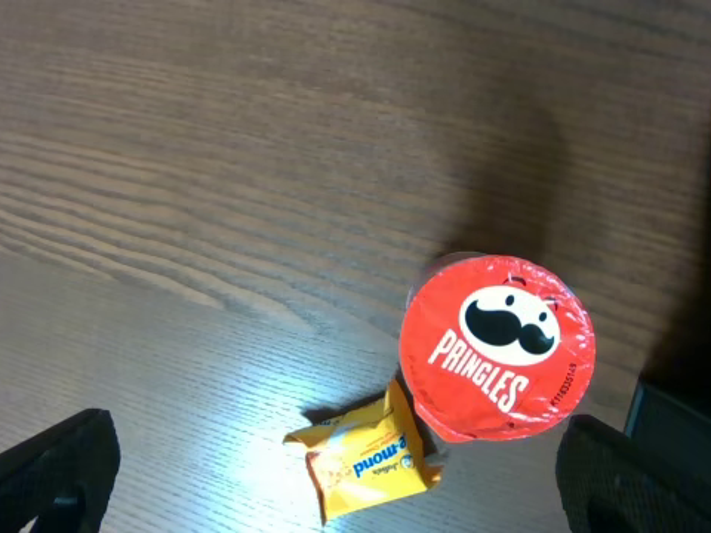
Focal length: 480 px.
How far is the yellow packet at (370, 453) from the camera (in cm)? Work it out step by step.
Actual span ≈ 6.4 cm
Edges: (314, 482), (417, 431)
Apparent span = sqrt((417 - 314)^2 + (482 - 431)^2) = 115 px
Distance = focal length * actual span / apparent span = 480 * 6.4 / 115 = 26.7 cm
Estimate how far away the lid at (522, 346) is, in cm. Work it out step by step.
Actual span ≈ 7.0 cm
Edges: (400, 353), (594, 342)
Apparent span = sqrt((594 - 400)^2 + (353 - 342)^2) = 194 px
Distance = focal length * actual span / apparent span = 480 * 7.0 / 194 = 17.3 cm
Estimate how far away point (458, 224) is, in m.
0.275
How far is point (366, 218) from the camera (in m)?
0.284
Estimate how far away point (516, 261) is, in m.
0.174
